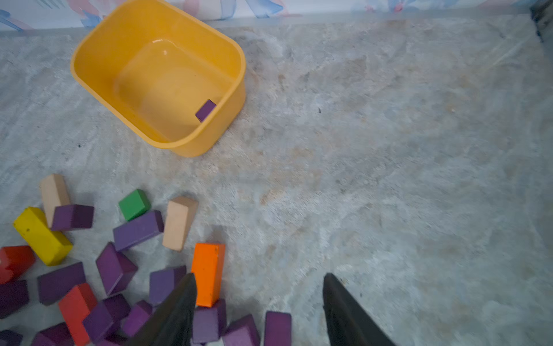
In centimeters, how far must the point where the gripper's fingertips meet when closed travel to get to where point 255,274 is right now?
15.8

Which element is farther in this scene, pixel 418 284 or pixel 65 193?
pixel 65 193

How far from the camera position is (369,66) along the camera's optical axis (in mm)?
304

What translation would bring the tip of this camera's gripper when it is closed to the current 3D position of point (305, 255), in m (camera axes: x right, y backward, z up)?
(0.051, -0.144, -0.044)

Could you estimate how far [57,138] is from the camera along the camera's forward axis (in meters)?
0.33

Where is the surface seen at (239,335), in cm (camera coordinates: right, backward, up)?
(-2.5, -20.1, -15.6)

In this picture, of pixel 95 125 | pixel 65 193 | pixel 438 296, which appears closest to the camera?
pixel 438 296

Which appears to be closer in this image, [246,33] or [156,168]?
[156,168]

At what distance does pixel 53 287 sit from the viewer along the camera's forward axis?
0.25m

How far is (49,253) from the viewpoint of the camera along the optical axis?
0.26 meters

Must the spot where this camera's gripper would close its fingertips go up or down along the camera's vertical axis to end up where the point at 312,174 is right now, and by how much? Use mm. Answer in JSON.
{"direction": "up", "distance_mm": 48}

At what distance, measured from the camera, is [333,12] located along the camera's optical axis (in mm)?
310

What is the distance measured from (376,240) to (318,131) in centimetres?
15.1

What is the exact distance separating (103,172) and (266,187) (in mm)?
254

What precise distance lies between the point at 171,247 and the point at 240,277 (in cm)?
9.4

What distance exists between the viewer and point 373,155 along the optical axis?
0.866 ft

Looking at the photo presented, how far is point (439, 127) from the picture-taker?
26.6cm

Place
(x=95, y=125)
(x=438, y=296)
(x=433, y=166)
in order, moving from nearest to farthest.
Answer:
1. (x=438, y=296)
2. (x=433, y=166)
3. (x=95, y=125)

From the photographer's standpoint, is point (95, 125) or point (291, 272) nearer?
point (291, 272)

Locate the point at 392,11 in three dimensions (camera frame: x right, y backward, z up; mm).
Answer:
(202, -304, 235)

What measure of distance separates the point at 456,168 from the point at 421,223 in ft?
0.28

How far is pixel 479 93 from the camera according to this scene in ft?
0.90

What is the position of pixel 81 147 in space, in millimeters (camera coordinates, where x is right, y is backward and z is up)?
(-298, -318, 39)

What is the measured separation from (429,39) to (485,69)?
8.6 centimetres

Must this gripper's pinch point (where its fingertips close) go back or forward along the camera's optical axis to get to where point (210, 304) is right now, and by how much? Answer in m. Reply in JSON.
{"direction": "forward", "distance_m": 0.116}

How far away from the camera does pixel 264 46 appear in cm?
33.9

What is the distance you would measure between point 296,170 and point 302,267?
0.12 meters
